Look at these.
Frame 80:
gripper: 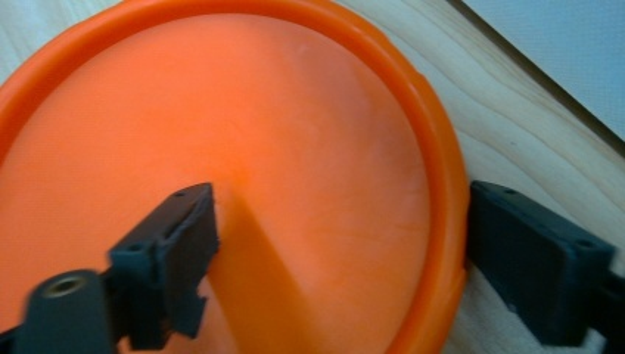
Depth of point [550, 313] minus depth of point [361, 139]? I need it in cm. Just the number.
-3.7
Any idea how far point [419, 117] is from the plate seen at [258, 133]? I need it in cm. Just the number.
4.9
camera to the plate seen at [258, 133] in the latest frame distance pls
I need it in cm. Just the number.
10.2
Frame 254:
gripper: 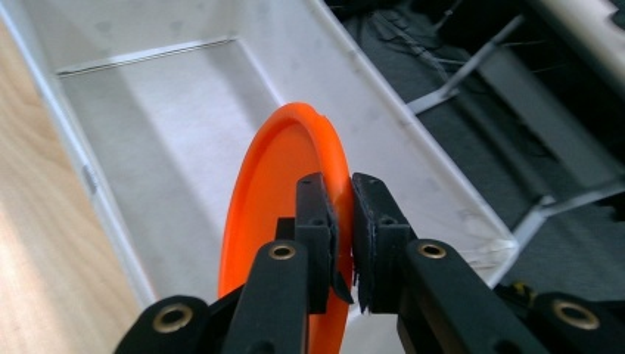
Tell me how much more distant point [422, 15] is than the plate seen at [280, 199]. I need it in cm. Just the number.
183.2
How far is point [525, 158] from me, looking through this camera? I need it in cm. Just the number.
176.9
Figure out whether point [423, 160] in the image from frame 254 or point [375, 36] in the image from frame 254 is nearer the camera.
point [423, 160] in the image from frame 254
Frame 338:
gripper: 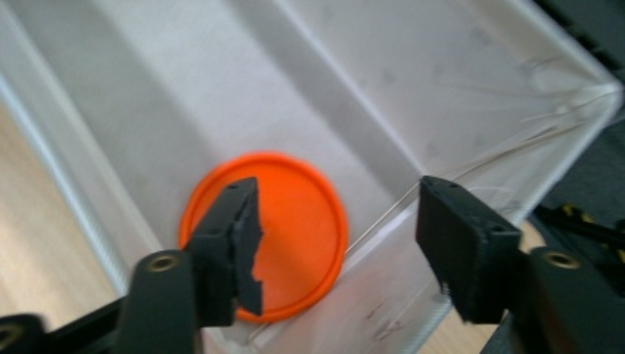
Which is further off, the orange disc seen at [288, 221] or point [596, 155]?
point [596, 155]
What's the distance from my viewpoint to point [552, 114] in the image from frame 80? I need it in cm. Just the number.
11.2
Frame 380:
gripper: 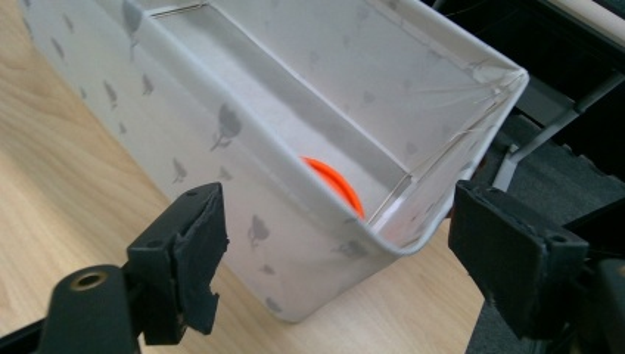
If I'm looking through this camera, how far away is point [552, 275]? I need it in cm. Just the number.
6.3
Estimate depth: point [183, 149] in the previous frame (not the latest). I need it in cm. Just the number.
31.8
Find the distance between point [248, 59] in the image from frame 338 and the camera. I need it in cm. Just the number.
37.0
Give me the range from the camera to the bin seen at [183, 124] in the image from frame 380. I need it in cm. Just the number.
21.5
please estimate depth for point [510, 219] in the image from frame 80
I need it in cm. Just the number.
7.1
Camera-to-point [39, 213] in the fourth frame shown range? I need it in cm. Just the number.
29.1
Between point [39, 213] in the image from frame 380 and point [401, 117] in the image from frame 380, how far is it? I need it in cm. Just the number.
40.9
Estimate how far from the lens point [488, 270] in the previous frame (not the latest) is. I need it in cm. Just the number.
7.1
